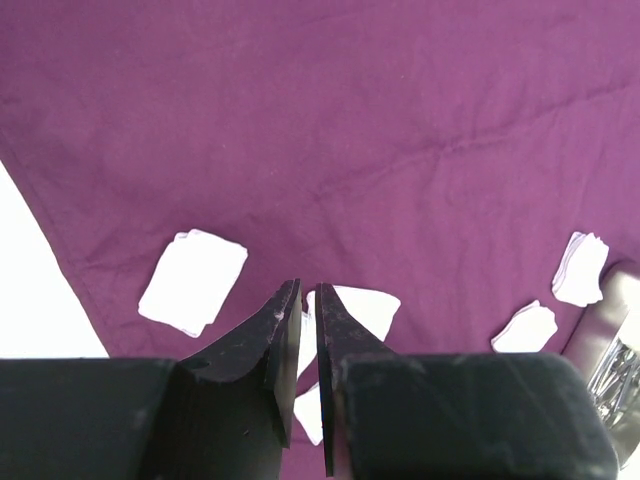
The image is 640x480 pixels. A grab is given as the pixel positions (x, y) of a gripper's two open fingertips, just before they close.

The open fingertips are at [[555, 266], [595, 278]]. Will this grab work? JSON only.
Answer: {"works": true}

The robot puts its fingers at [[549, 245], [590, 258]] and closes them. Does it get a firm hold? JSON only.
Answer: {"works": false, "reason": "finger_hits_object"}

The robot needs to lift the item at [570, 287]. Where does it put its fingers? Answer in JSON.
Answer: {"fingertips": [[560, 305], [599, 235]]}

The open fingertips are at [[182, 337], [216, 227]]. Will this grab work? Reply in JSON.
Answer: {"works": true}

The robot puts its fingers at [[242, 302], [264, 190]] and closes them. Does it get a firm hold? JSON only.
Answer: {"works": false, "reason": "misses"}

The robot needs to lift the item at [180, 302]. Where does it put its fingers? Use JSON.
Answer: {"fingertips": [[180, 225], [204, 336]]}

